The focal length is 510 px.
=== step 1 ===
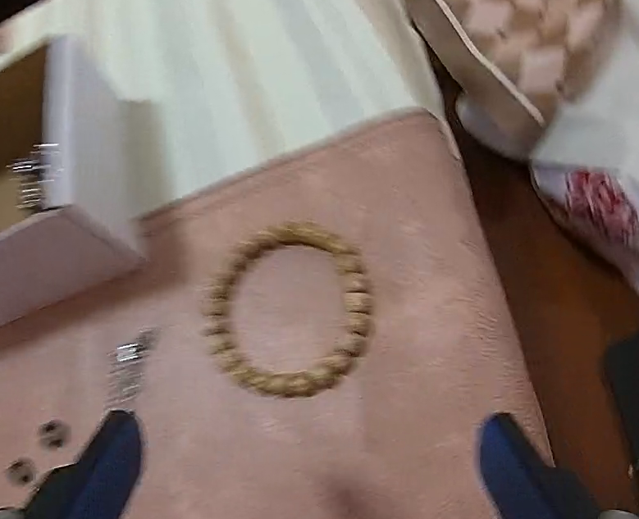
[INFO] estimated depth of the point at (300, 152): 25.0 centimetres
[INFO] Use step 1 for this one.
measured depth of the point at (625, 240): 49.9 centimetres
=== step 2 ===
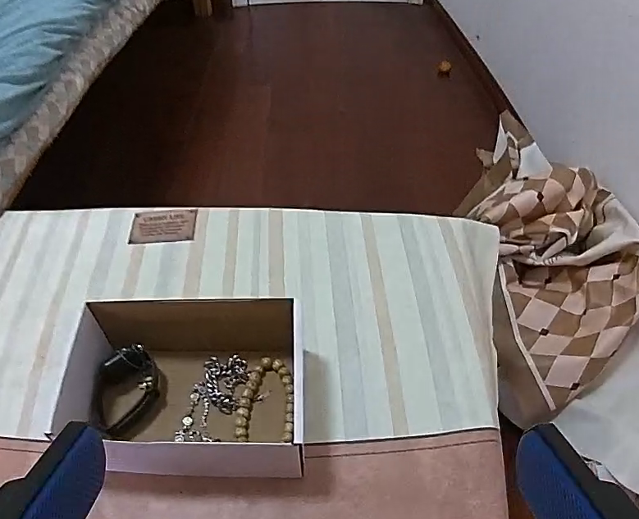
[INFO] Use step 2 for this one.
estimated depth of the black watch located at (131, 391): 39.9 centimetres
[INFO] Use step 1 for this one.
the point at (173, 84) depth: 28.5 centimetres
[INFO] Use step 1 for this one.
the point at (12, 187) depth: 28.2 centimetres
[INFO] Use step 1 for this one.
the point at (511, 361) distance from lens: 19.8 centimetres
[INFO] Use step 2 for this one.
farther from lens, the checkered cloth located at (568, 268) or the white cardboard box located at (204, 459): The checkered cloth
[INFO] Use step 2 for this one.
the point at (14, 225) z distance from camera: 54.6 centimetres
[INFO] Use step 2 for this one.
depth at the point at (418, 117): 151.8 centimetres
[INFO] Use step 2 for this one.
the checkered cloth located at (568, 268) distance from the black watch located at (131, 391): 71.4 centimetres
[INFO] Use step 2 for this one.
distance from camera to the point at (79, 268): 49.7 centimetres
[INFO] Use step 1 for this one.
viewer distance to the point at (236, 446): 20.4 centimetres
